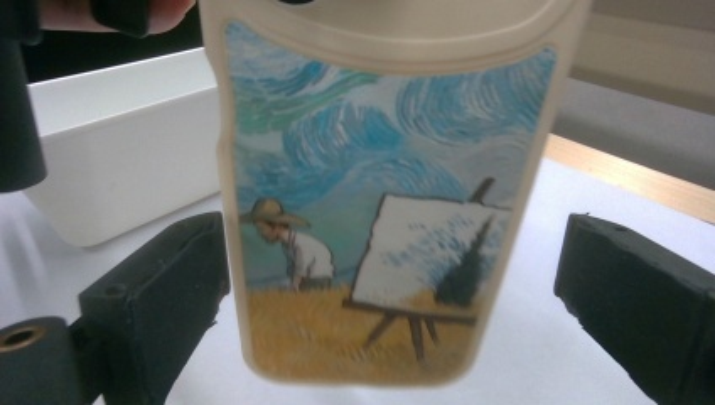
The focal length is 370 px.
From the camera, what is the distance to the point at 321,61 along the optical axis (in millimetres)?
73

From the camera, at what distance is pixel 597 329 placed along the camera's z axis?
0.254ft

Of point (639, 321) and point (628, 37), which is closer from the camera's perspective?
point (639, 321)

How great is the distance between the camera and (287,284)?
0.321 ft

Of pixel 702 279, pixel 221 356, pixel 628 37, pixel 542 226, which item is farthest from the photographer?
pixel 628 37

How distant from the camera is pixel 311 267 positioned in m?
0.096

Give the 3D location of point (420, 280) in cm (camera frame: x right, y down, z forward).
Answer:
(1.6, 2.0, 9.3)

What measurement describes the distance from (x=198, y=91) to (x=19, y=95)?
6.07 inches

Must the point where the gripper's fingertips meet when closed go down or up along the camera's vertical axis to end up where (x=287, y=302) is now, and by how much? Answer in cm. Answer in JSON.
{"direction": "down", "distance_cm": 2.1}

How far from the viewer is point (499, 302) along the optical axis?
23.4 cm

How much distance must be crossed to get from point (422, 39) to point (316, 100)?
0.025 m

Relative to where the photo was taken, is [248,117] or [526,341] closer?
[248,117]

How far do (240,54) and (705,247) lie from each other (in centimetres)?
34.8

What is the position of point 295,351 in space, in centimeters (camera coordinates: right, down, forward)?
(-1.8, 4.4, 10.7)

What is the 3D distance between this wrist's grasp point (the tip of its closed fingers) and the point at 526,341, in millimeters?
155

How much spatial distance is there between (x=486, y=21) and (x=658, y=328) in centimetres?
6.6

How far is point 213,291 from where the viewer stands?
74mm

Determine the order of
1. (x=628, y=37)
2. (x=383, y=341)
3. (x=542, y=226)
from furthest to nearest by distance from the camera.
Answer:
(x=628, y=37) > (x=542, y=226) > (x=383, y=341)

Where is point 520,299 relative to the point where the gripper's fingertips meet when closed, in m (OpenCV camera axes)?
(0.097, 0.056, 0.124)

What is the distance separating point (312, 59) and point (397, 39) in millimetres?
18

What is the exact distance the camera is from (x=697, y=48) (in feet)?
3.778

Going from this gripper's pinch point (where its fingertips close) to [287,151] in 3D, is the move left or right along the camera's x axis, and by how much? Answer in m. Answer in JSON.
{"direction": "left", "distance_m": 0.025}

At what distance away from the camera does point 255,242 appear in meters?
0.084

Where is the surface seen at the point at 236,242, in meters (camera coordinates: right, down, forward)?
(-0.028, 0.009, 0.085)

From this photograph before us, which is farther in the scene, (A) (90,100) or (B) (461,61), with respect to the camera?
(A) (90,100)

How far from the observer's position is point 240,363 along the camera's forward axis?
0.665 feet

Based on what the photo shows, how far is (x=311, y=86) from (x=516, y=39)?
43 mm
